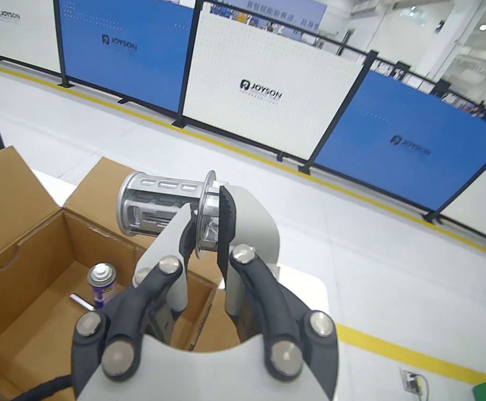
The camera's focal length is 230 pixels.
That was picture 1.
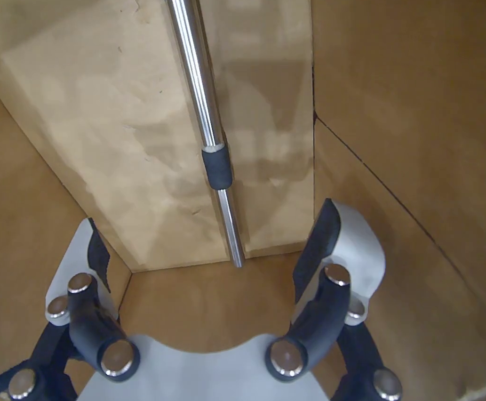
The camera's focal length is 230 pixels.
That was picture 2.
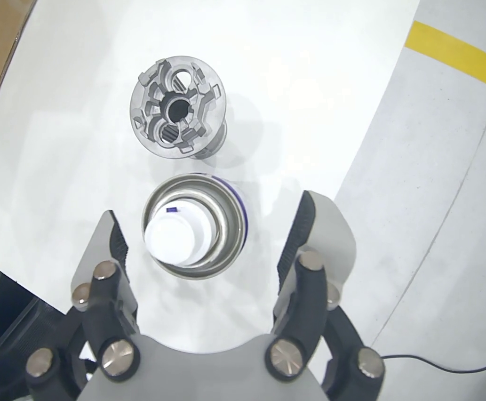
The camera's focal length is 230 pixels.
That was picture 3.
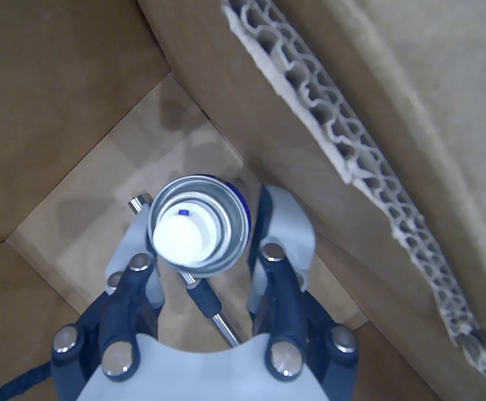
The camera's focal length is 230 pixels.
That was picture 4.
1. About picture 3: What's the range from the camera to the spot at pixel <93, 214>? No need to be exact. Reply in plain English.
Approximately 0.2 m.
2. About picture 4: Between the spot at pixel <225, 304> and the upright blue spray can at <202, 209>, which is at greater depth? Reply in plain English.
My answer is the spot at pixel <225, 304>.
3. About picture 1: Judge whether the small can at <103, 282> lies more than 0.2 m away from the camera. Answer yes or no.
Yes
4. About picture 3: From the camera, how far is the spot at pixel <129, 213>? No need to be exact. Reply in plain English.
Around 0.2 m.
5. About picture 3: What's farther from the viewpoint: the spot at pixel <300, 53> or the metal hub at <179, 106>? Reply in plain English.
The spot at pixel <300, 53> is further.
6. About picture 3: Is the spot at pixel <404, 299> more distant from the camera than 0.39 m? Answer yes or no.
Yes
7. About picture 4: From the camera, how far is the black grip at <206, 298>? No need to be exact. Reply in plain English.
0.2 m from the camera.
